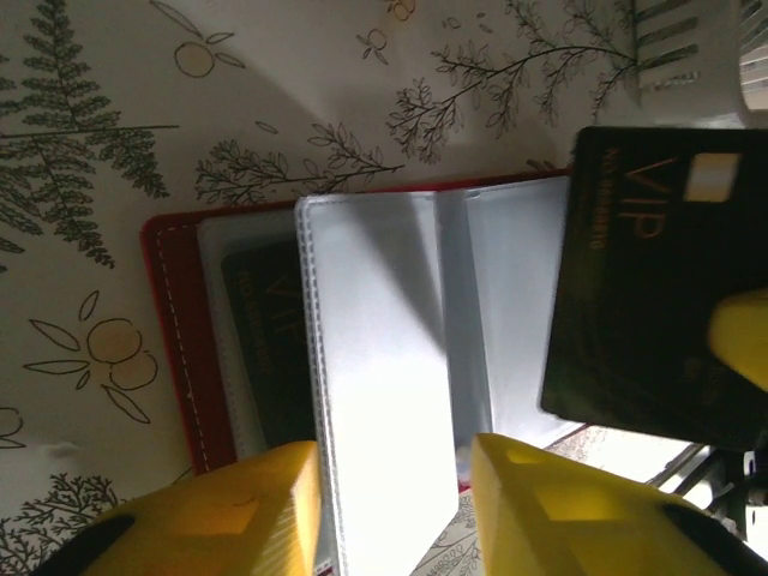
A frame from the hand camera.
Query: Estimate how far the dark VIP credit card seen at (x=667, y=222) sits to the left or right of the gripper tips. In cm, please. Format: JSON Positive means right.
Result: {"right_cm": 6.6}
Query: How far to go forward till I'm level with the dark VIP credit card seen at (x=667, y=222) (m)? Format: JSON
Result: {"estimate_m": 0.040}
